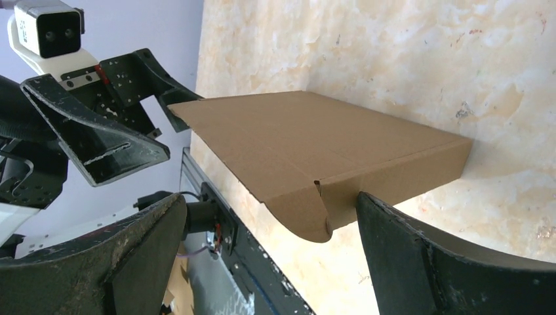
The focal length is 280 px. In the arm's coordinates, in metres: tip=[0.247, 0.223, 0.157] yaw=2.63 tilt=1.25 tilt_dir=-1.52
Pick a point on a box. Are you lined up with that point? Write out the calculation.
Box: at (311, 149)
Spot straight below the gripper: (424, 192)
Error right in the picture ~ -0.002 m
Error up in the picture ~ 0.028 m
Picture right, in the arm's axes = (cos(yaw), sin(yaw)) = (cos(2.63), sin(2.63)) = (-0.872, 0.490)
Picture up, in the arm's axes = (-sin(yaw), cos(yaw)) = (-0.490, -0.872)
Move = error right * picture right + error up * picture up = -0.002 * (-0.872, 0.490) + 0.028 * (-0.490, -0.872) = (-0.012, -0.025) m
New position = tip + move = (0.247, 0.223) + (-0.012, -0.025) = (0.235, 0.198) m
Length of the move = sqrt((-0.012)**2 + (-0.025)**2) = 0.028 m
Lined up (within 0.02 m)? 0.028 >= 0.02, so no
